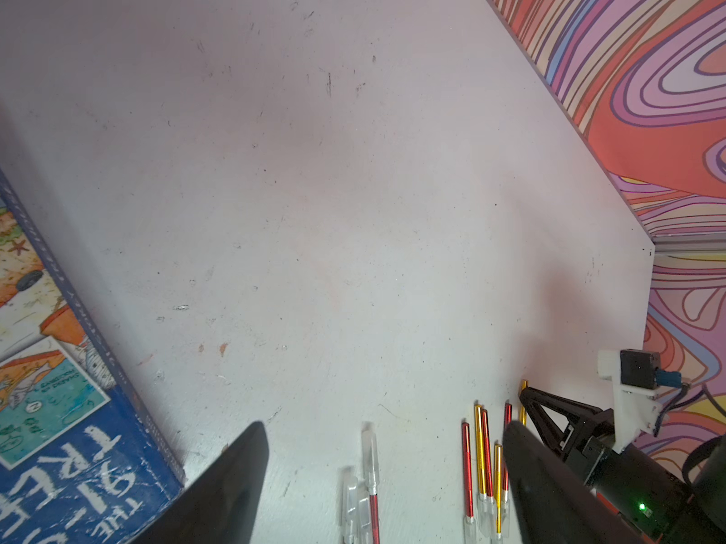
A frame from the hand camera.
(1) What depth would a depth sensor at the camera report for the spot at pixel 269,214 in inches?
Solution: roughly 8.6 in
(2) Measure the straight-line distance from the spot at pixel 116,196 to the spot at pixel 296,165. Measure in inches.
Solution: roughly 4.2 in
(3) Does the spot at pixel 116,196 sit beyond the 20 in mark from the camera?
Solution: nope
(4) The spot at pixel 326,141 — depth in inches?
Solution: roughly 9.4 in
